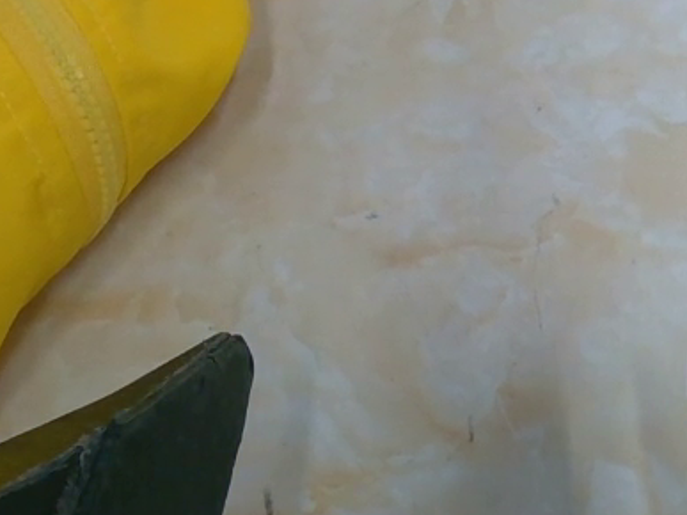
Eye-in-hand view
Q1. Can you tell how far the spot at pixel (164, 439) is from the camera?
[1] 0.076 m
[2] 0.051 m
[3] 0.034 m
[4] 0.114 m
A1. 4

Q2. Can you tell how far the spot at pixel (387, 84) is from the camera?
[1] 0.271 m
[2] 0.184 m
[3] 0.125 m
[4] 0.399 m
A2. 1

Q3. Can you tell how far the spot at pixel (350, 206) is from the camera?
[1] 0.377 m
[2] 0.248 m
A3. 2

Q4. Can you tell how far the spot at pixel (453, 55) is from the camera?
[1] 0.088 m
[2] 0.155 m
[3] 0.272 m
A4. 3

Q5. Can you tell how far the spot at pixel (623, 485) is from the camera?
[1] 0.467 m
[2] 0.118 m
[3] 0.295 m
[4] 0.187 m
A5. 4

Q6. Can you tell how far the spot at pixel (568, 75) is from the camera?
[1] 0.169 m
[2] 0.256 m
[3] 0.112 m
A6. 2

